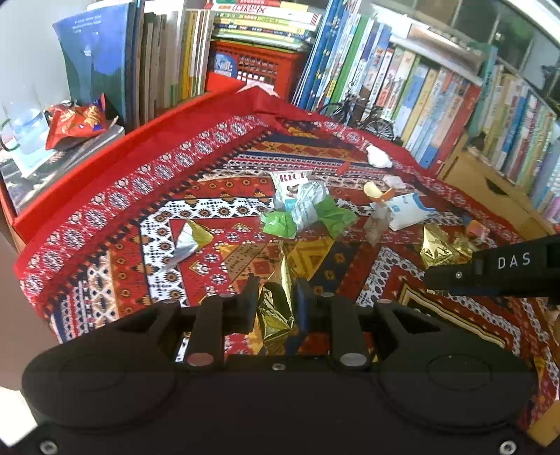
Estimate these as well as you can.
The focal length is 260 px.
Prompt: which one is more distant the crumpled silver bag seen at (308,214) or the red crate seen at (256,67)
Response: red crate

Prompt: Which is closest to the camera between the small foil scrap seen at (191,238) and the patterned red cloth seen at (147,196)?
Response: small foil scrap

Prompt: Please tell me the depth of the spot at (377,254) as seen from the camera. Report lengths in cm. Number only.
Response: 32

